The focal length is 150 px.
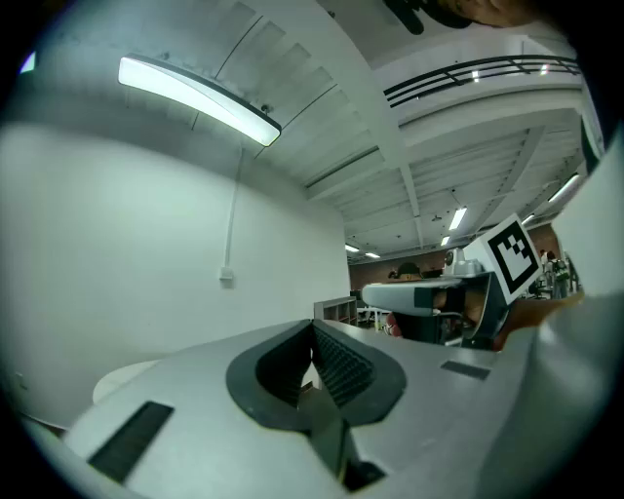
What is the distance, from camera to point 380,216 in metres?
2.948

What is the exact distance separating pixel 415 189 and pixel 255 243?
2464 mm

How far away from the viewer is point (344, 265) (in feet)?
7.877

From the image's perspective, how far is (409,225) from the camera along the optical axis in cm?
333.6

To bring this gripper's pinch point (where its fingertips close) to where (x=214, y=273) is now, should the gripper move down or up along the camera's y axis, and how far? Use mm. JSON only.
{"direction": "down", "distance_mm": 124}

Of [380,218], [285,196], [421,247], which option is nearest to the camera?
[285,196]

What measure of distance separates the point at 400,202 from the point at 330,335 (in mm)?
2984

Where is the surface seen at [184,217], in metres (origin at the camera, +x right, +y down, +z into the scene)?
(-0.897, -0.224, 0.850)

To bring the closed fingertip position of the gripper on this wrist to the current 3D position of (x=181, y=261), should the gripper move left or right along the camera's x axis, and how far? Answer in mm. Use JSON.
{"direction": "left", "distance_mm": 868}

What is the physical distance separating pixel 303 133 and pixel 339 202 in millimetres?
1391

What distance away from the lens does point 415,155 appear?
43.54 inches

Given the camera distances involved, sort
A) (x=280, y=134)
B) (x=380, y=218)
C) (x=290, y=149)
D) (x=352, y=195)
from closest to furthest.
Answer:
(x=280, y=134) → (x=290, y=149) → (x=352, y=195) → (x=380, y=218)

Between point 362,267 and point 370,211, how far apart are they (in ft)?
9.574

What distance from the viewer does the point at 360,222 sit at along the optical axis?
319.3 centimetres

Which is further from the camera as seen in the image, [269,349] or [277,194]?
[277,194]

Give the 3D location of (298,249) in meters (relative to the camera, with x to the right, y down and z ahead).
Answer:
(-0.133, 0.010, 1.663)

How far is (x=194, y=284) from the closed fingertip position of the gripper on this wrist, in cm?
109.4

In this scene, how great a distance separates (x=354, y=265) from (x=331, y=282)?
3618 millimetres

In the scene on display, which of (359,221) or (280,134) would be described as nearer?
(280,134)

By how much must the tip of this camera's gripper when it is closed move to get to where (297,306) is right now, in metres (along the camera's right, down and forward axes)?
(-0.141, 0.550, 1.368)

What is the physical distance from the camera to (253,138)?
2.815 ft

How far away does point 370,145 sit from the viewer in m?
1.309

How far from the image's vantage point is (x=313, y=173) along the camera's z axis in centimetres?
174.5

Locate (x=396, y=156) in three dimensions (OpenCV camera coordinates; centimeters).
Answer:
(83.8, -90.9, 117.7)

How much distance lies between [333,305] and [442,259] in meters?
4.815

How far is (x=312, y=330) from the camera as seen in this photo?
0.341 feet

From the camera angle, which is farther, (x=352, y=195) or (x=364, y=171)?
(x=352, y=195)
